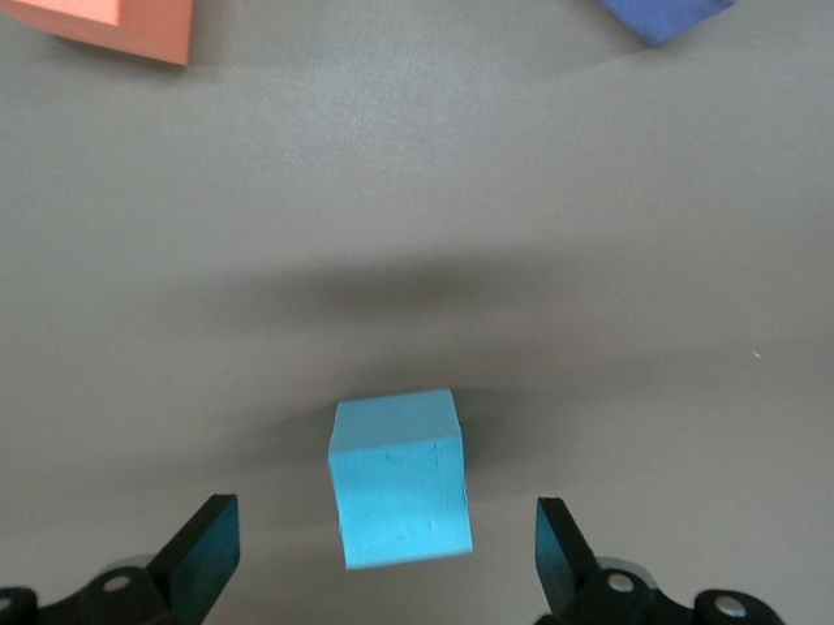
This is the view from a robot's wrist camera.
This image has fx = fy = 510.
**how far ahead along the gripper direction is the blue block at pixel (395, 443)
Give it in centimetres.**
6 centimetres

